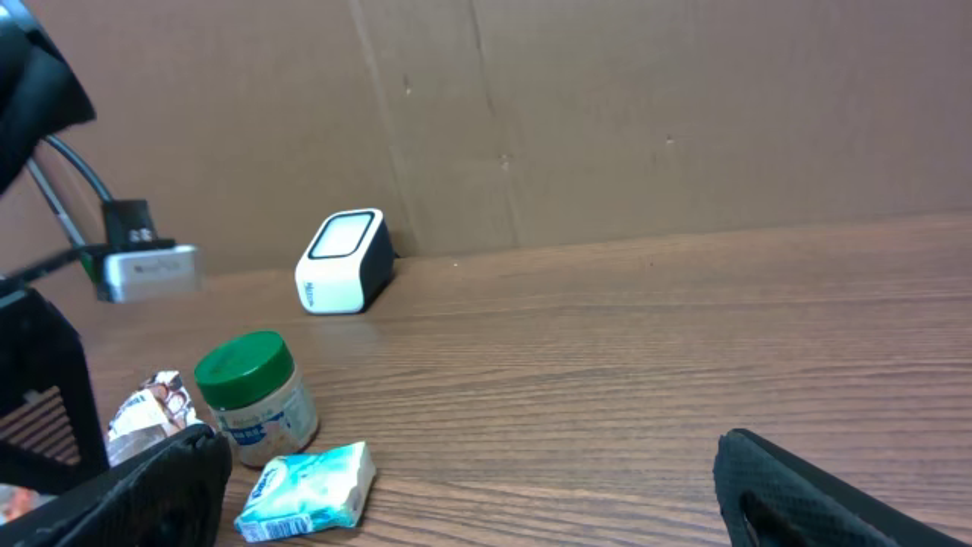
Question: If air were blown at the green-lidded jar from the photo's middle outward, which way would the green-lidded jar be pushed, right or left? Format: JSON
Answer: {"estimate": "left"}

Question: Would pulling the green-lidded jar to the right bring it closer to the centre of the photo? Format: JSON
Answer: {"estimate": "yes"}

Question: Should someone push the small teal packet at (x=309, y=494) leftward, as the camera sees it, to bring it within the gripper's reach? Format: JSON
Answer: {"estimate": "no"}

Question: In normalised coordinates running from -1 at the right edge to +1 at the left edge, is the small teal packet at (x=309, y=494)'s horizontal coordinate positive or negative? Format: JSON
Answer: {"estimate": "positive"}

